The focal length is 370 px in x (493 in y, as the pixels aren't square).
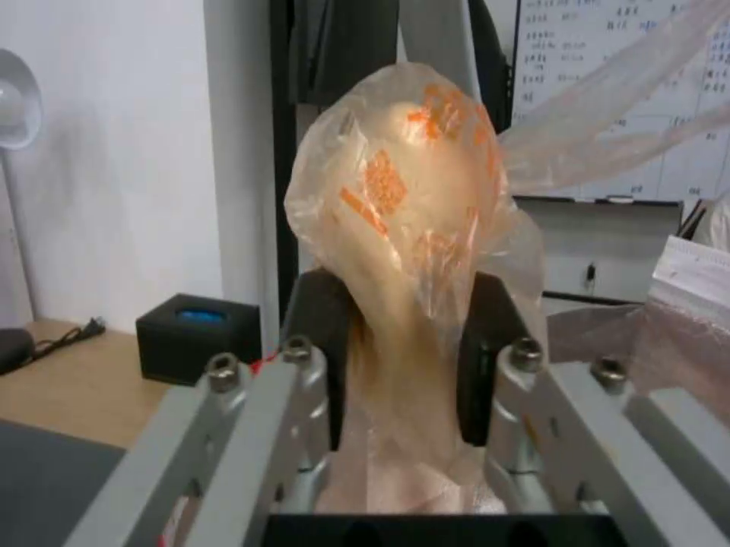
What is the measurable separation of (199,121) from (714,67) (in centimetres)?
283.3

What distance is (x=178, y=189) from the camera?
77.4 cm

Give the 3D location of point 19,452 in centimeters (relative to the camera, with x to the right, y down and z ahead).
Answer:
(-54.4, 21.0, 57.3)

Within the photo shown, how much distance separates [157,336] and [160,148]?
294 millimetres

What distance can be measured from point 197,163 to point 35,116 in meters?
0.292

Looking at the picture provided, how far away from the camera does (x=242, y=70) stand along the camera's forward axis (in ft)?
2.654

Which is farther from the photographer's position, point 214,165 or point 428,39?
point 428,39

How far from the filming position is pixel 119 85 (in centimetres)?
74.9

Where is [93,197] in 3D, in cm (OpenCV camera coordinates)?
(-61.7, -12.8, 82.3)

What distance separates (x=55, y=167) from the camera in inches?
32.50

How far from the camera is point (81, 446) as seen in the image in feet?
1.918

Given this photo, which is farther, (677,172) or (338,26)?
(677,172)

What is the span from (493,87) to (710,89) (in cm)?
163.9

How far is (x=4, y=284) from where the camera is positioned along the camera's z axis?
882 millimetres

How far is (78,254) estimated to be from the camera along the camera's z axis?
867 millimetres

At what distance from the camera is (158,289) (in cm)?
84.1

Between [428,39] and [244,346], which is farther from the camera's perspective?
[428,39]
